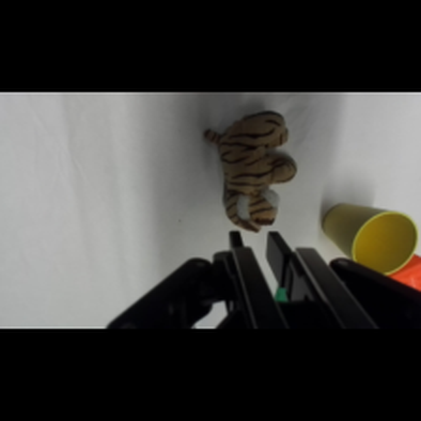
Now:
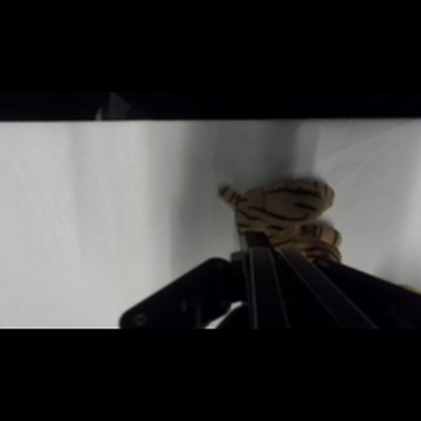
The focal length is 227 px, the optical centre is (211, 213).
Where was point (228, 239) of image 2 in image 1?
[212, 172]
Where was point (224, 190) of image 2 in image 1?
[207, 132]
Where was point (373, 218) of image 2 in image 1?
[318, 150]
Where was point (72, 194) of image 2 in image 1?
[85, 140]
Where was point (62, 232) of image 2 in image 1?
[78, 173]
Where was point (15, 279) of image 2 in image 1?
[40, 216]
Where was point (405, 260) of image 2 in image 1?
[343, 181]
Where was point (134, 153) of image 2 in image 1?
[134, 103]
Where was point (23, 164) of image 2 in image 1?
[42, 116]
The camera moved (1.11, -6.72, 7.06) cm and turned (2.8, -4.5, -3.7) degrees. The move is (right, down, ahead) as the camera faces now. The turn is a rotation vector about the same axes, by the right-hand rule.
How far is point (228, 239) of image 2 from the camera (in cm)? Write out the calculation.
In image 1: (212, 172)
Lens distortion: small
Without the rotation = (212, 172) rotated by (-2.8, 4.5, 3.7) degrees = (232, 184)
Disparity in y = 184 − 239 = -55 px
Pixels from centre = 184 − 213 = -29 px
Depth = (focal length × move down − pixels from centre × move ahead) ÷ disparity = (227 × (-6.72) − (-29) × 7.06) ÷ (-55) = (-1525.44 − (-204.74)) ÷ (-55) = -1320.7 ÷ (-55) = 24.0 cm
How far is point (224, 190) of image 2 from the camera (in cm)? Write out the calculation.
In image 1: (207, 132)
Lens distortion: small
Without the rotation = (207, 132) rotated by (-2.8, 4.5, 3.7) degrees = (230, 145)
Disparity in y = 145 − 190 = -45 px
Pixels from centre = 145 − 213 = -68 px
Depth = (focal length × move down − pixels from centre × move ahead) ÷ disparity = (227 × (-6.72) − (-68) × 7.06) ÷ (-45) = (-1525.44 − (-480.08)) ÷ (-45) = -1045.36 ÷ (-45) = 23.2 cm
